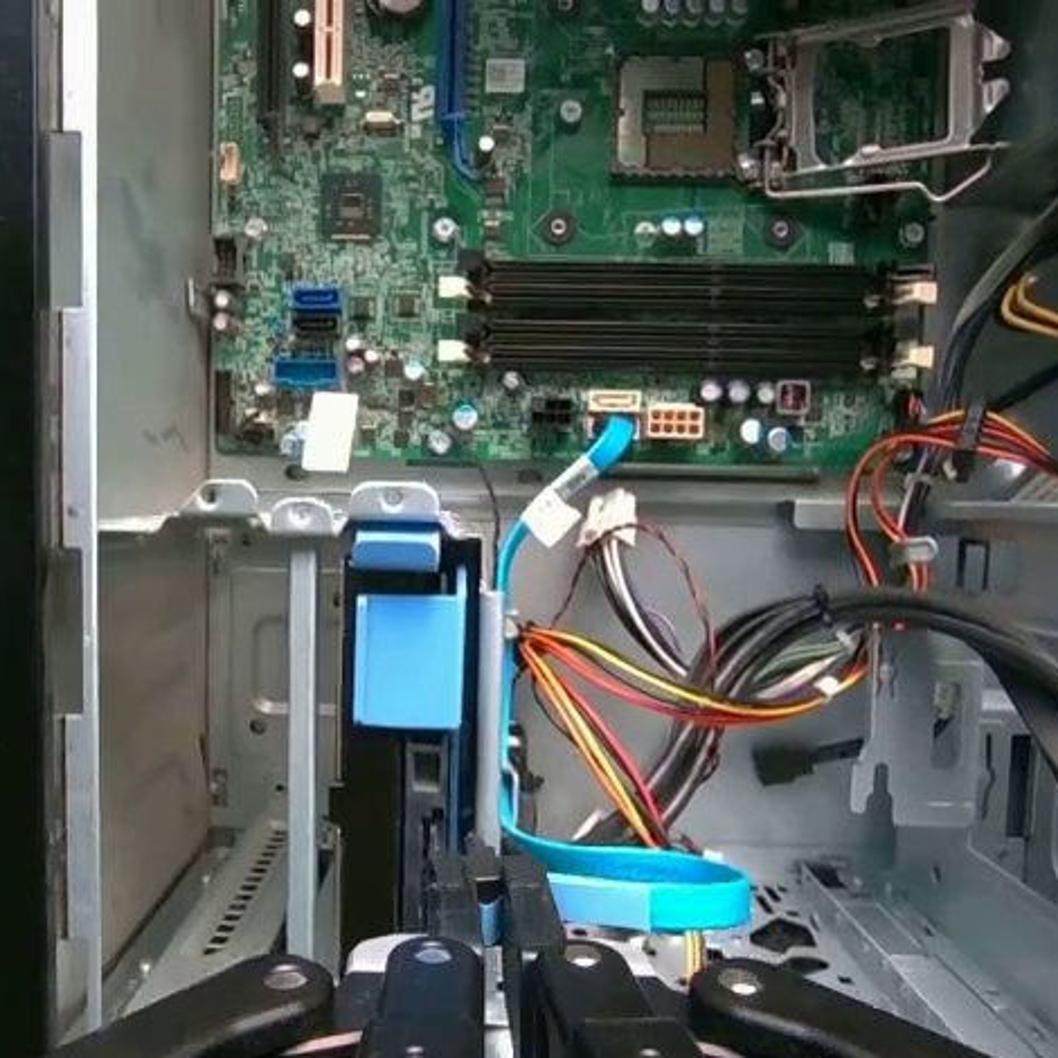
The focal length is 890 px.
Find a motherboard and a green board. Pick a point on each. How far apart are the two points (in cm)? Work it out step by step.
Motherboard: pixel (509, 223), depth: about 30.5 cm
Green board: pixel (541, 79), depth: about 30.2 cm
Difference in the image plane: about 5.0 cm
Depth difference = 30.5 - 30.2 = 0.3 cm
Straight-line distance = sqrt(difference in the image plane^2 + depth difference^2) = sqrt(5.0^2 + 0.3^2) = 5.0 cm
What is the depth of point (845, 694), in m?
0.32
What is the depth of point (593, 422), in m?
0.30
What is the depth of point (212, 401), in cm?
31.2
